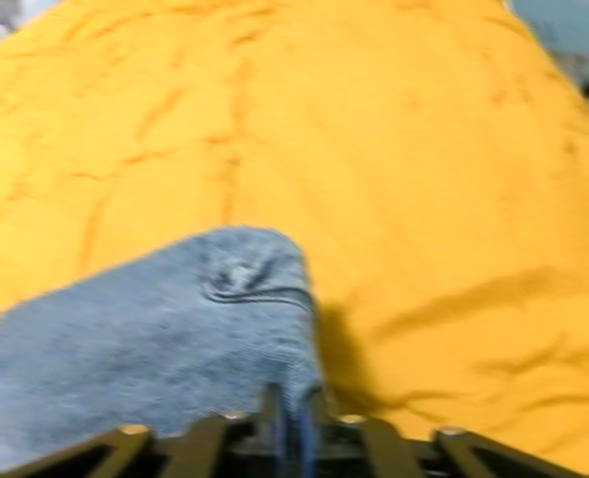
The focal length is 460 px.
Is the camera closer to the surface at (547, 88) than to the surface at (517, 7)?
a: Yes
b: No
a
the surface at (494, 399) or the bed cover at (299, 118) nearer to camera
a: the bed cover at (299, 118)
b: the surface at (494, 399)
b
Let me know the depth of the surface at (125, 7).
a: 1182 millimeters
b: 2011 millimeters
a
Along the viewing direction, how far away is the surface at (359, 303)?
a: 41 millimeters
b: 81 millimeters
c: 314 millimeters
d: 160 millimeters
c
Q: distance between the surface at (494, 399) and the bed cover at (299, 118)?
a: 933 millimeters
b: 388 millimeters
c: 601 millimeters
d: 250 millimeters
b
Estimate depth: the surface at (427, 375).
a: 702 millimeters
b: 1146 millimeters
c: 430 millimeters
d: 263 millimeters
d
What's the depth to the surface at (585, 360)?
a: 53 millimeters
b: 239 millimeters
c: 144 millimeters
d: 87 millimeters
b
